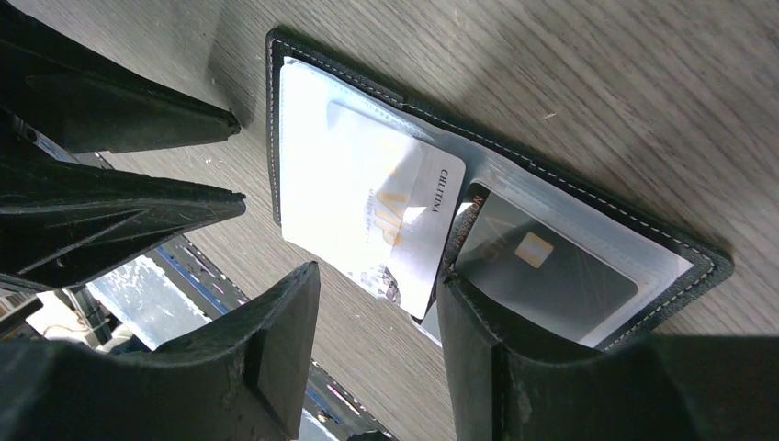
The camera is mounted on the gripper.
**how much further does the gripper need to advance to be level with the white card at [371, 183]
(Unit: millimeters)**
Approx. 23 mm.

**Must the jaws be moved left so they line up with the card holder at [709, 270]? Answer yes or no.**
No

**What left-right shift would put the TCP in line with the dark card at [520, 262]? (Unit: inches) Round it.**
Maybe 2 in to the right.

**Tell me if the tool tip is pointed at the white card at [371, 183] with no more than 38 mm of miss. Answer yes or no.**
Yes

